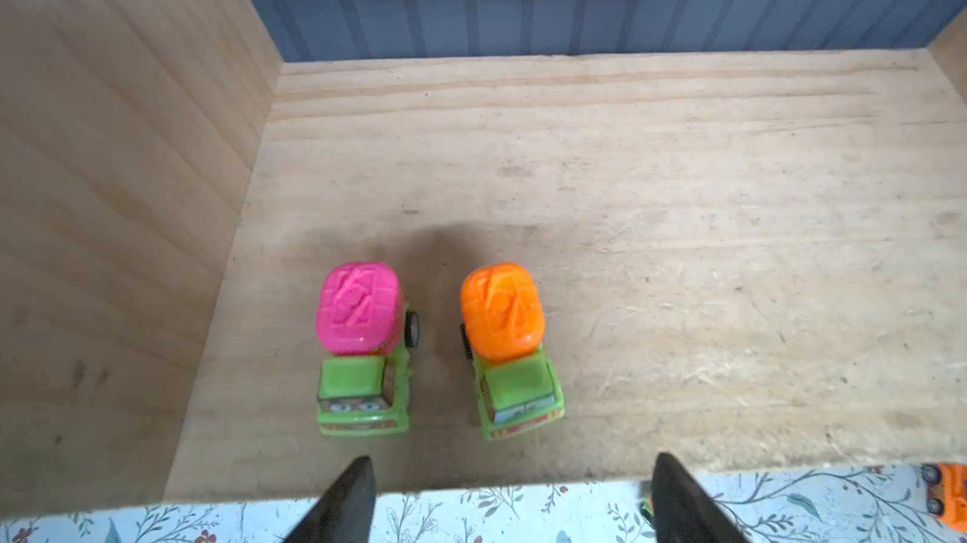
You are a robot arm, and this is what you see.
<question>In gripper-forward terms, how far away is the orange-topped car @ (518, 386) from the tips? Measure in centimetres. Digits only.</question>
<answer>3.4</answer>
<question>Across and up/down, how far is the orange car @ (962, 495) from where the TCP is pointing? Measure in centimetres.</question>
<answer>34.5 to the right / 20.8 down</answer>
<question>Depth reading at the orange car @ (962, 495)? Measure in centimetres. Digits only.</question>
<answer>30.8</answer>
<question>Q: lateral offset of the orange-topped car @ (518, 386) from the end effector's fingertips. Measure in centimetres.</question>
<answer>0.3 to the right</answer>
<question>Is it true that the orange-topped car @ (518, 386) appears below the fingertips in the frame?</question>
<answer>no</answer>
